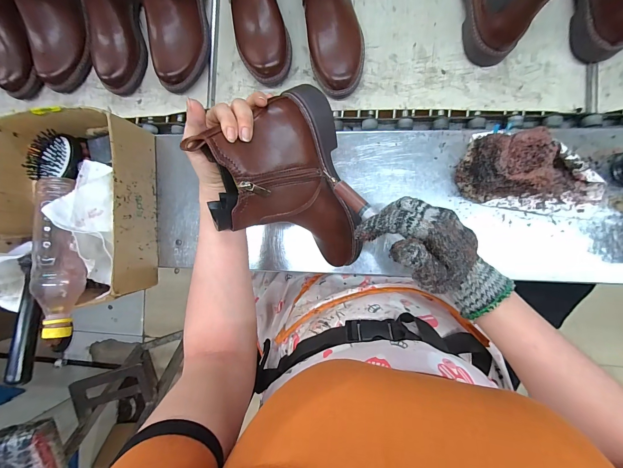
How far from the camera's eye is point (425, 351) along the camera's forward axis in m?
0.305

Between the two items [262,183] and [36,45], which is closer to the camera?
[262,183]

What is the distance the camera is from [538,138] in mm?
369

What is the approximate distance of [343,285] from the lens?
0.474 metres

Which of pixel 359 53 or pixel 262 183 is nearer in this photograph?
pixel 262 183

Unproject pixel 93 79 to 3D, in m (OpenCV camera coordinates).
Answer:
(-0.411, -0.290, 0.560)

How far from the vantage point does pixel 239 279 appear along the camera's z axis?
352mm

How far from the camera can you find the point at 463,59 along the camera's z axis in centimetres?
48.8

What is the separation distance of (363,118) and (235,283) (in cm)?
35.0

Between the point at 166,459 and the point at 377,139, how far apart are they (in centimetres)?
45.4

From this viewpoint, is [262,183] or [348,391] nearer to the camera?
[348,391]

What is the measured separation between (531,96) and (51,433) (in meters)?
1.114

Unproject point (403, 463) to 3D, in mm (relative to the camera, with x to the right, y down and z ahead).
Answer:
(50, 125, 162)

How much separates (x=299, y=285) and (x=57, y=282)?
0.345 metres

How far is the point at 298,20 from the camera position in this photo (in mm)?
522

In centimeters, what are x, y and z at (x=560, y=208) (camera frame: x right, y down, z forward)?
(36.8, -3.8, 44.0)

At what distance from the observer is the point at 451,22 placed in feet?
1.619

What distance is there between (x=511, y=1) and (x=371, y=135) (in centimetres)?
23.7

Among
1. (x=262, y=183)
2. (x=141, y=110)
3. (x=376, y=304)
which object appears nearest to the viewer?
(x=262, y=183)

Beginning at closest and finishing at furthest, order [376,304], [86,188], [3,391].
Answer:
[376,304], [86,188], [3,391]

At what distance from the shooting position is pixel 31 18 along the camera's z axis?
503 millimetres

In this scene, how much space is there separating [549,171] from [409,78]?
0.262 m

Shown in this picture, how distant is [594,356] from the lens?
3.583 feet
